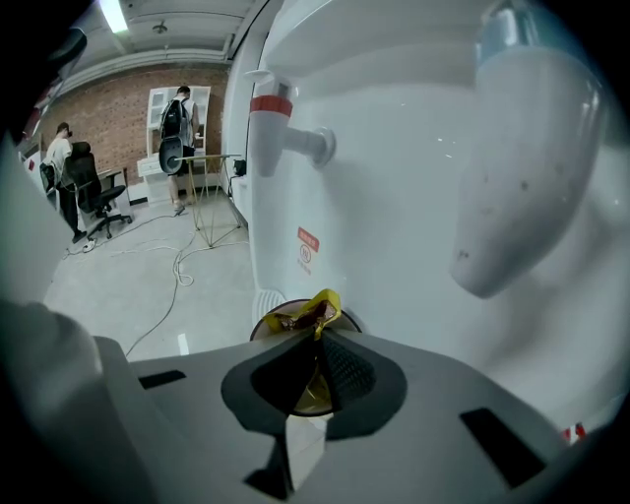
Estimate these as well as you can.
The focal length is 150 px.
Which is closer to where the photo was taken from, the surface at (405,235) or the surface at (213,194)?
the surface at (405,235)
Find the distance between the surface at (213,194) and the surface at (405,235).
3073 mm
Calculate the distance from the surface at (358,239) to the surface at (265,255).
143 mm
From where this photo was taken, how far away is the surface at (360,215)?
88 mm
